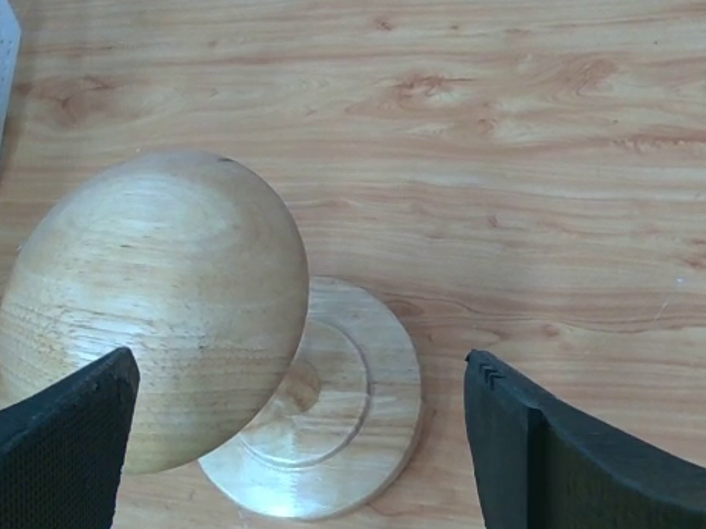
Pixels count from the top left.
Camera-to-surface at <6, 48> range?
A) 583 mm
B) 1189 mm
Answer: A) 583 mm
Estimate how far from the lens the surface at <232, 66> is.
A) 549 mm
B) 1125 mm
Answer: A) 549 mm
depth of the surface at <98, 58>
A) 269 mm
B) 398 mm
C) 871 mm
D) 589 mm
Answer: D) 589 mm
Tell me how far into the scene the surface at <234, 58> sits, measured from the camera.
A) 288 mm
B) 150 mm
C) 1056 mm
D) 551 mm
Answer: D) 551 mm
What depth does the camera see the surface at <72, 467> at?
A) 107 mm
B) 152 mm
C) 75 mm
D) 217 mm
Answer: A) 107 mm
